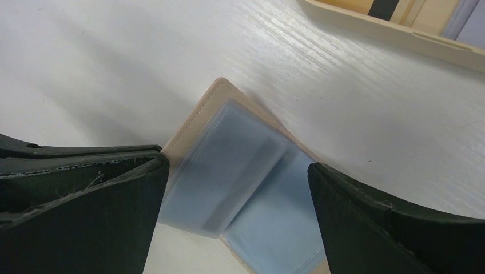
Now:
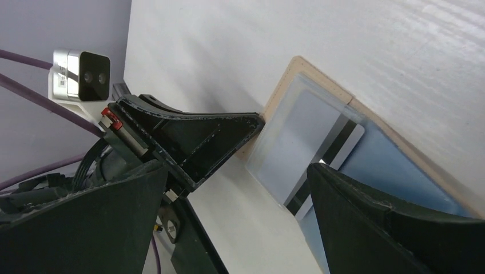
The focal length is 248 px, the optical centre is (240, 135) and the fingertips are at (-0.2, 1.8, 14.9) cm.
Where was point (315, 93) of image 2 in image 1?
[246, 118]
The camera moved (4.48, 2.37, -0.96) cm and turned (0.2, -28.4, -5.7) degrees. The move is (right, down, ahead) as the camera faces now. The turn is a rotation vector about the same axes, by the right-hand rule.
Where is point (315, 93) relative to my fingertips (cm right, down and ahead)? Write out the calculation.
In image 1: (246, 118)
Lens distortion: small
With the camera's turn undone = (246, 118) rotated by (-0.2, 28.4, 5.7) degrees = (384, 124)
Shift in x = 384 - 315 = 69 px
Pixels from centre = 384 - 240 = 144 px
Depth = (focal length * move right - pixels from centre * move ahead) / shift = (248 * 4.48 - 144 * (-0.96)) / 69 = (1111.04 - (-138.24)) / 69 = 1249.28 / 69 = 18.1 cm
Right of the camera = (x - centre x) * depth / focal length = (315 - 240) * 18.1 / 248 = 5.5 cm
Down from the camera = (y - centre y) * depth / focal length = (93 - 135) * 18.1 / 248 = -3.1 cm
Offset = (right, down, depth) - fingertips = (5.5, -3.1, 18.1) - (-0.2, 1.8, 14.9) = (5.7, -4.9, 3.2) cm
Between the fingers? no
